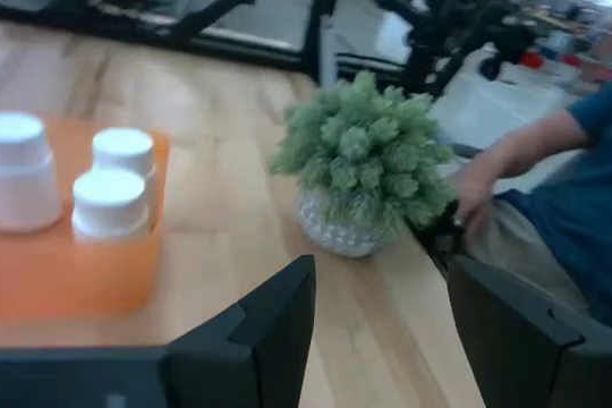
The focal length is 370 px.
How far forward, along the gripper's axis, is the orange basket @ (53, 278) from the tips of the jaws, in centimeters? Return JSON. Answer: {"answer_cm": 8.7}
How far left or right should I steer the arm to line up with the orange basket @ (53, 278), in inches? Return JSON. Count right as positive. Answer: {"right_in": -7.2}
